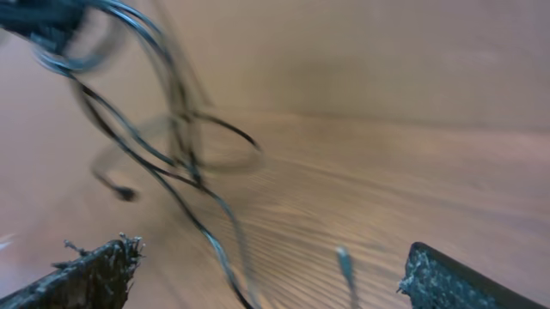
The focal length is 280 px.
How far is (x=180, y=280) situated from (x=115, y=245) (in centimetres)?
36.2

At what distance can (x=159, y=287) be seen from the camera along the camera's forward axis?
402 mm

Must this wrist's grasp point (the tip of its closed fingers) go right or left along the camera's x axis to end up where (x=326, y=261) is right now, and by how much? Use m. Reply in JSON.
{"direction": "right", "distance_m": 0.066}

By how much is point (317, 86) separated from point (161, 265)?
0.45 metres

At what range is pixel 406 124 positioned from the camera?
1.637 feet

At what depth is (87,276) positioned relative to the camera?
0.07 meters

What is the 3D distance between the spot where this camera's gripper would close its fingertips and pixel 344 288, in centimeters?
25.0

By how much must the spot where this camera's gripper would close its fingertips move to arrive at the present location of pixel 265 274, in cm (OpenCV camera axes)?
(-0.8, 12.0, 26.0)

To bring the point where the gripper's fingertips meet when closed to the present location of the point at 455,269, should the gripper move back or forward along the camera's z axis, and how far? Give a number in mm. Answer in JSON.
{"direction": "back", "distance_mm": 22}

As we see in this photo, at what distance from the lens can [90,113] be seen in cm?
82.7

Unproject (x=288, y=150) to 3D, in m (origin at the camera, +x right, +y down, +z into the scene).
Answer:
(0.032, -0.005, 0.576)

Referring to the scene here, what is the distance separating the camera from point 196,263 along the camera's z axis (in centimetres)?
41.5

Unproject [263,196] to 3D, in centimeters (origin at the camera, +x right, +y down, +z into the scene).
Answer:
(-1.6, 7.6, 48.4)

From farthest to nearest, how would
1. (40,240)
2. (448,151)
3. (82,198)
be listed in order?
(82,198)
(40,240)
(448,151)

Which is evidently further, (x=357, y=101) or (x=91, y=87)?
(x=91, y=87)

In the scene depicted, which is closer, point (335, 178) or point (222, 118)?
point (335, 178)

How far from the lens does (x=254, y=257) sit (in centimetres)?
38.3

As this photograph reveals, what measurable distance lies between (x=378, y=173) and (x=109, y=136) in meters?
0.81

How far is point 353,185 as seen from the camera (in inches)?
16.68

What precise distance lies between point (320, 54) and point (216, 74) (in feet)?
1.35

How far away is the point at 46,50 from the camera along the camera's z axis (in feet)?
0.83

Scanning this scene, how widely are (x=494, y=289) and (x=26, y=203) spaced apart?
1009mm

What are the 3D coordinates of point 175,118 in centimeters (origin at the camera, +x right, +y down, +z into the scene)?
(-35.1, -12.4, 100.9)

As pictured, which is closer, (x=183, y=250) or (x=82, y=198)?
(x=183, y=250)

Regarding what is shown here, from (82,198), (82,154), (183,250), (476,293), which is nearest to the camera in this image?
(476,293)

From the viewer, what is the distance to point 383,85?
1.615ft

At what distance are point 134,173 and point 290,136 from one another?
0.47m
